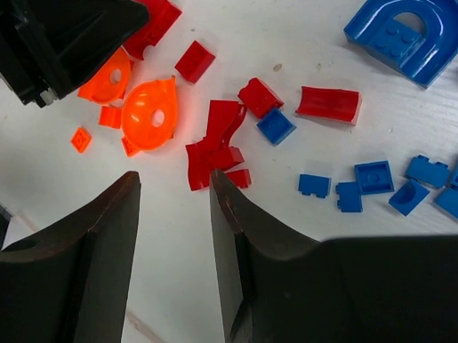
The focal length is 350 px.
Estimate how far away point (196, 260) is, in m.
0.233
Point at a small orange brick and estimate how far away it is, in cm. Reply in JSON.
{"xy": [81, 139], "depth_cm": 29.5}
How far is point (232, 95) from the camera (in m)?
0.230
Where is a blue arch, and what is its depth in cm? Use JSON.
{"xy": [419, 54], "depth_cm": 16.9}
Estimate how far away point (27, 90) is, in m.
0.180
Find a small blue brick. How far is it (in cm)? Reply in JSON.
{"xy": [413, 192], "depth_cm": 16.3}
